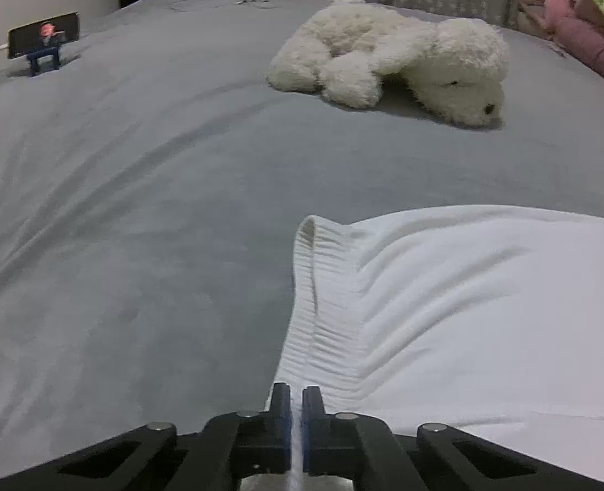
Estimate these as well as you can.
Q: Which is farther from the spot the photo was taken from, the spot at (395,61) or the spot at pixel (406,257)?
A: spot at (395,61)
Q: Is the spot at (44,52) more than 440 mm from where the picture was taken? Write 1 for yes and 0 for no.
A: 1
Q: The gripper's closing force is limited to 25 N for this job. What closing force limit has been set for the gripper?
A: The closing force limit is 25 N.
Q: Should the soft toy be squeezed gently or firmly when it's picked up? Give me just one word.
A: Gently
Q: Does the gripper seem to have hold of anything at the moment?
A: The black gripper's fingertips are at the edge of the white fabric, but it isn't clear whether they are gripping it.
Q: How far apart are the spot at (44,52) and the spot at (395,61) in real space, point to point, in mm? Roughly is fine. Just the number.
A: 719
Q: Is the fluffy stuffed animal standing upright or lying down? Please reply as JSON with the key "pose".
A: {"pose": "lying down"}
